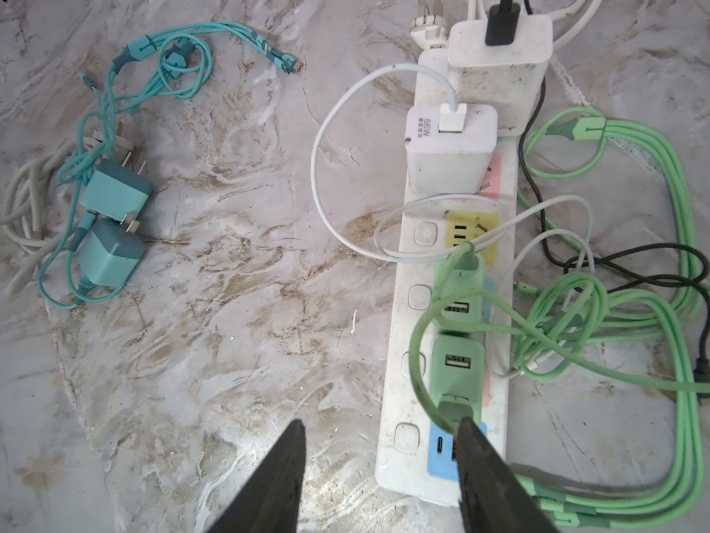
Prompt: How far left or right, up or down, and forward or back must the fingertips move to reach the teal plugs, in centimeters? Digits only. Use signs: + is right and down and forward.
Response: -24.6, -2.0, 20.7

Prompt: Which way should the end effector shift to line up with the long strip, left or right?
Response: right

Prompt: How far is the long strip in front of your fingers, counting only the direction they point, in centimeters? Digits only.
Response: 7.3

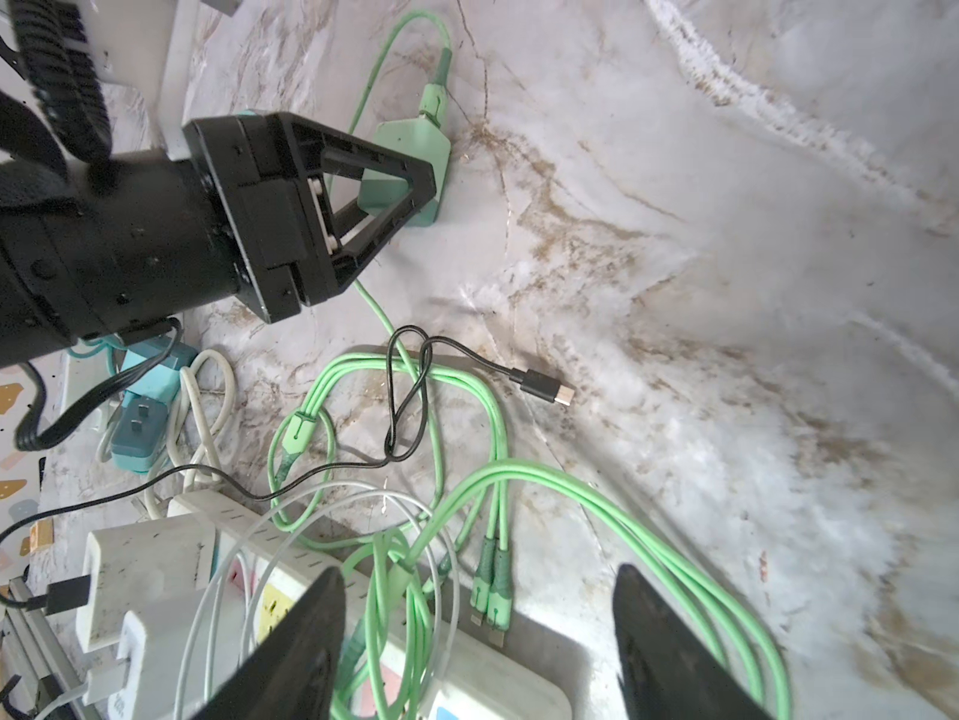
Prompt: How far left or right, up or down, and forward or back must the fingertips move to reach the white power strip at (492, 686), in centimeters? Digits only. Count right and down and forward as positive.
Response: 0.5, 9.4, 2.7

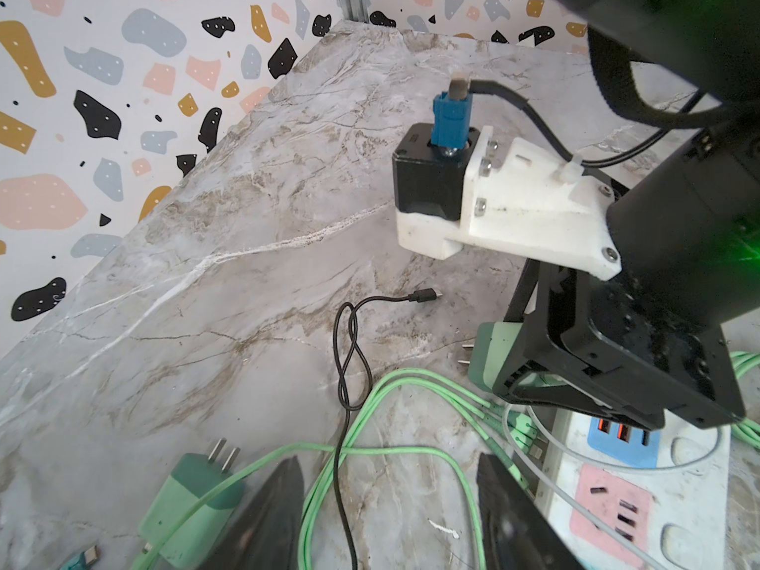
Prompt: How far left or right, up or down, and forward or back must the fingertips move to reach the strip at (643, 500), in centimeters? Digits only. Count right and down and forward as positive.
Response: 12.9, 8.1, 4.2

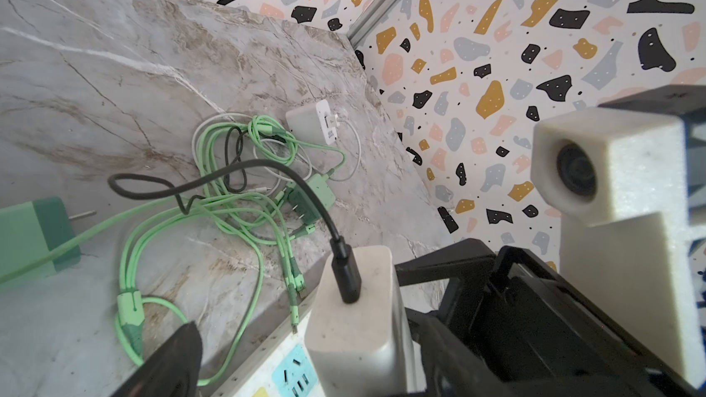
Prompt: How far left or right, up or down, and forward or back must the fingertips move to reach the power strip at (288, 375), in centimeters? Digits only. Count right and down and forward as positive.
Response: -1.8, 14.2, 6.7

